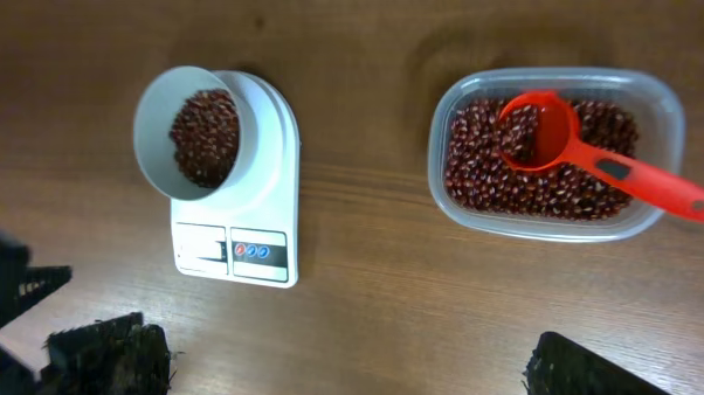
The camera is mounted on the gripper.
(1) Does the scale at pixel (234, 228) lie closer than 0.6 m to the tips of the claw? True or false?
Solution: true
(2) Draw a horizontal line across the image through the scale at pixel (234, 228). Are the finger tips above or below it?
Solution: The finger tips appear below the scale at pixel (234, 228) in the image.
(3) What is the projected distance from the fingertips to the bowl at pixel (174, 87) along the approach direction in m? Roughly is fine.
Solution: I'd say 0.30 m.
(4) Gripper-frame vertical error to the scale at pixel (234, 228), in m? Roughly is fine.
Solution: It's 0.12 m down in the gripper's frame.
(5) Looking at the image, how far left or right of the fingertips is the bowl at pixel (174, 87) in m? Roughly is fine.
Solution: Should be 0.17 m to the left.
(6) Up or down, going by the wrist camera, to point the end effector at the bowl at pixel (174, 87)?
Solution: Direction: up.
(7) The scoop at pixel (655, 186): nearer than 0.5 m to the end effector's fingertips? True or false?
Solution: true
